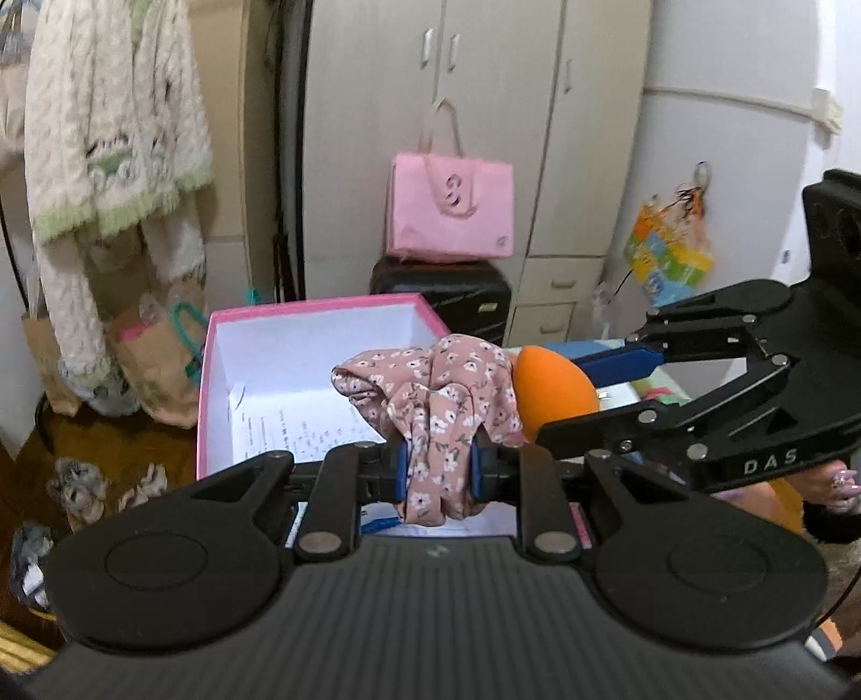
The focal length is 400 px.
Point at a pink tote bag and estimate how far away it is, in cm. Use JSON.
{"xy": [450, 207], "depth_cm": 97.1}
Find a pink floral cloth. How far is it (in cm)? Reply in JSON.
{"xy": [435, 394], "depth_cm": 13.5}
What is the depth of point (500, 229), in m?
1.01
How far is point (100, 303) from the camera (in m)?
0.97
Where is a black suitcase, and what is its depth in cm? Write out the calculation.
Location: (471, 295)
Edges: (372, 271), (509, 307)
Span in pixels = √((509 - 372)² + (307 - 271)²) = 142 px
Real span ≈ 36.6 cm
Distance = focal length · real span / span in pixels = 400 · 36.6 / 142 = 103.1 cm
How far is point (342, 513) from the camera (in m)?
0.07
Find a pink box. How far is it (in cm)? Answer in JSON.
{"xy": [267, 394], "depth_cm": 38.9}
